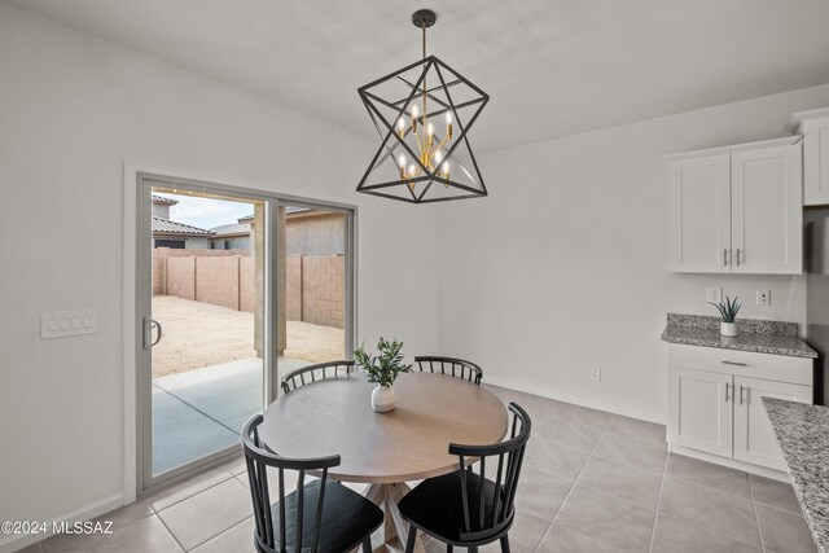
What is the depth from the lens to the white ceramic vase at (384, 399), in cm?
194.5
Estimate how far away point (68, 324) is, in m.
2.12
